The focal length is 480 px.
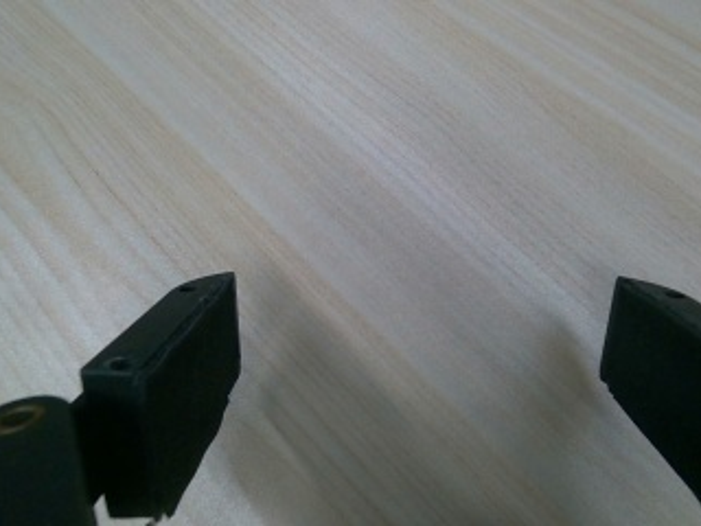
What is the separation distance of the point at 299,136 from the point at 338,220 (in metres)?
0.027

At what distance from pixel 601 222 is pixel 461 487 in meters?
0.073

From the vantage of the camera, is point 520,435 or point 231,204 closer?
point 520,435

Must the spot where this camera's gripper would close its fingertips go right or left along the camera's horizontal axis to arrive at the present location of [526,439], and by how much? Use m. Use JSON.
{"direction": "right", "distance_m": 0.026}

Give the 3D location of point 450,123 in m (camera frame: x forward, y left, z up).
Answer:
(0.128, -0.027, 0.038)

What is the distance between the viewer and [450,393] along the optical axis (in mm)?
110

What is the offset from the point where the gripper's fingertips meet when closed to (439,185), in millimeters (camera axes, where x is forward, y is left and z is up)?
(12, -9, 27)

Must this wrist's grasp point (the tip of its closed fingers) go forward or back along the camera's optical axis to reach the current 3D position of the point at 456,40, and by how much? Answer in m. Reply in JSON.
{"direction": "forward", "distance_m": 0.023}

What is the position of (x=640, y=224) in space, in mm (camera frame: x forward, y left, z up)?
(117, -74, 10)

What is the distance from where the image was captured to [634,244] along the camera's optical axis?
115mm

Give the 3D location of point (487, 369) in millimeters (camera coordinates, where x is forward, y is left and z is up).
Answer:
(110, -32, -25)

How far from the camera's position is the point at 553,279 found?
11.5cm

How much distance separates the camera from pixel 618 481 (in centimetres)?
10.2

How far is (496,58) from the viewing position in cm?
13.3

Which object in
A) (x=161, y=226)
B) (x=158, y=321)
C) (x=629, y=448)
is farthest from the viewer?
(x=161, y=226)

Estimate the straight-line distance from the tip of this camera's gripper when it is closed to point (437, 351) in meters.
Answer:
0.016

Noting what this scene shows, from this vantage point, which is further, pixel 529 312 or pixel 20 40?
pixel 20 40

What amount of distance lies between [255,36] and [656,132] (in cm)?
11.5

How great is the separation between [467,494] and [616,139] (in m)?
0.098

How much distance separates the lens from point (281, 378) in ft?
0.374

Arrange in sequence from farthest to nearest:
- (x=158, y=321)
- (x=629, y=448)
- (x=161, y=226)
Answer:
(x=161, y=226), (x=629, y=448), (x=158, y=321)

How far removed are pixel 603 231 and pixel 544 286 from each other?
0.021m

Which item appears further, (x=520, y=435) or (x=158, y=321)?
(x=520, y=435)

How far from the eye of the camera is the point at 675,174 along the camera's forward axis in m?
0.119

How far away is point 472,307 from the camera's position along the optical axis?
0.115 m

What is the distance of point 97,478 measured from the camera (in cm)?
6.3
